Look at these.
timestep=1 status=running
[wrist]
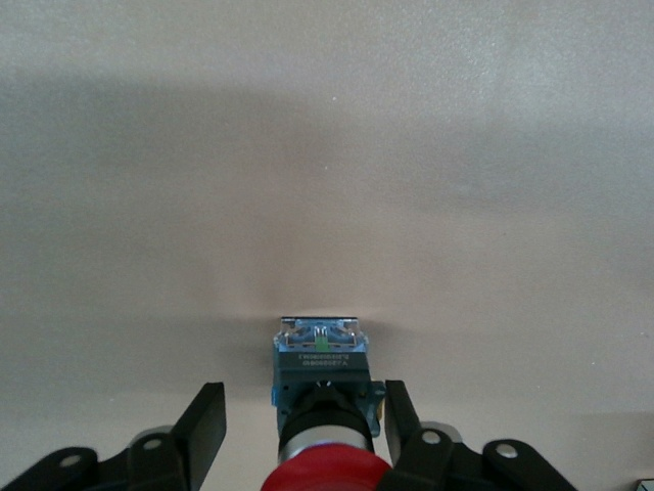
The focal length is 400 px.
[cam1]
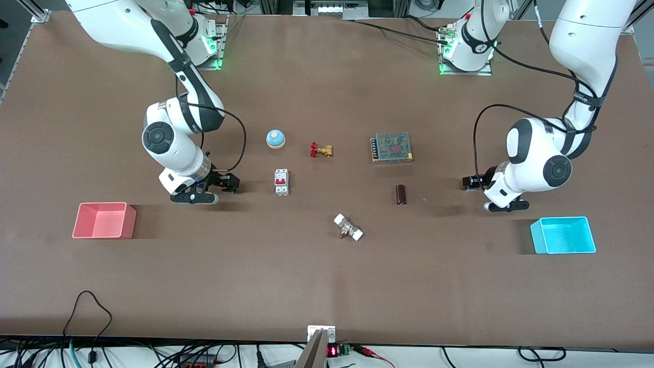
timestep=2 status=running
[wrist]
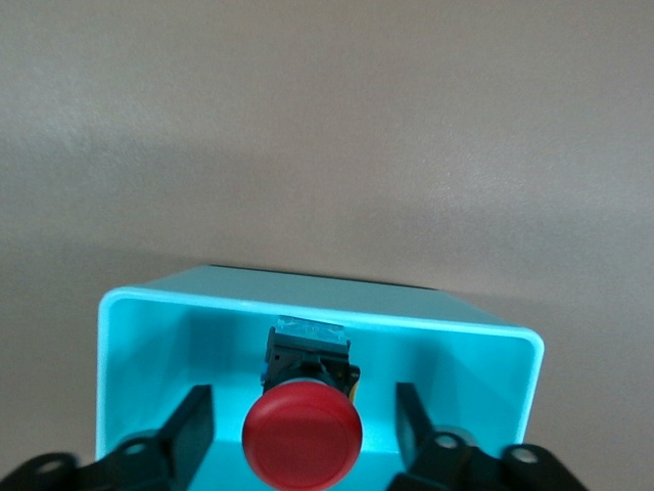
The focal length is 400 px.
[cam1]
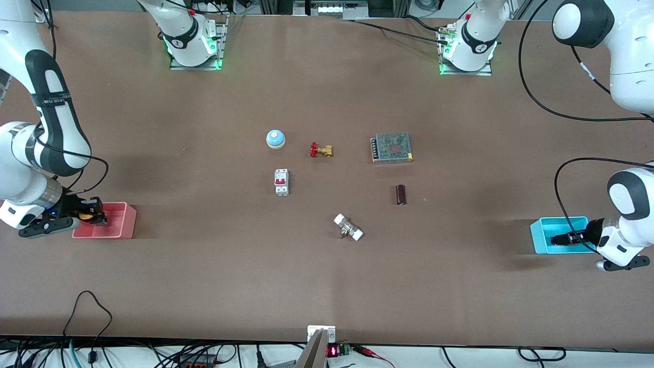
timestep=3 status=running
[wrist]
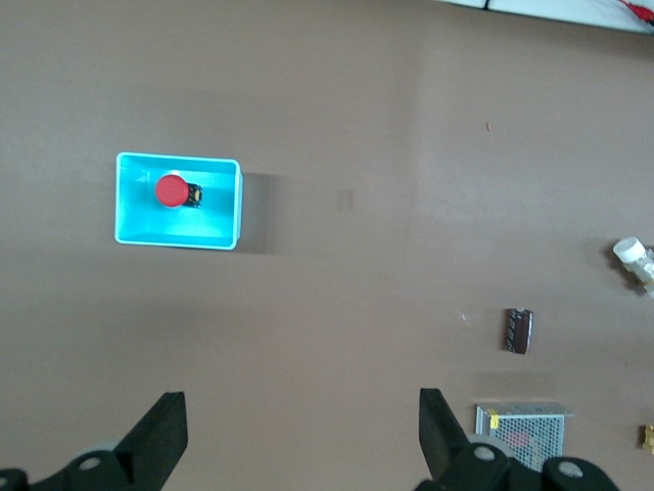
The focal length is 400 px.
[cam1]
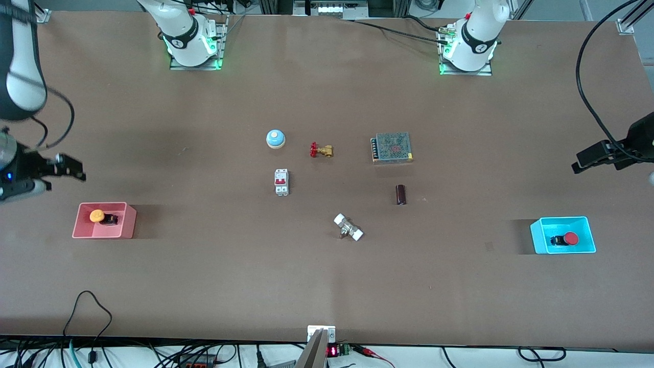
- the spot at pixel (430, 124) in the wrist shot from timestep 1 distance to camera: 14.1 cm
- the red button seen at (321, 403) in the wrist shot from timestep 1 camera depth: 12.1 cm
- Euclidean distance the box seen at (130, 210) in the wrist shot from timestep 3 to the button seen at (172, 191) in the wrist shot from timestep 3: 7.4 cm
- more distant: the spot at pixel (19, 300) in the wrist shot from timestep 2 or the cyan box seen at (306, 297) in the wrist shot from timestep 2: The spot at pixel (19, 300) in the wrist shot from timestep 2
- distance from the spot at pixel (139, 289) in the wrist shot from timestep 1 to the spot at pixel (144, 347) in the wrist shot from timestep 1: 2.8 cm
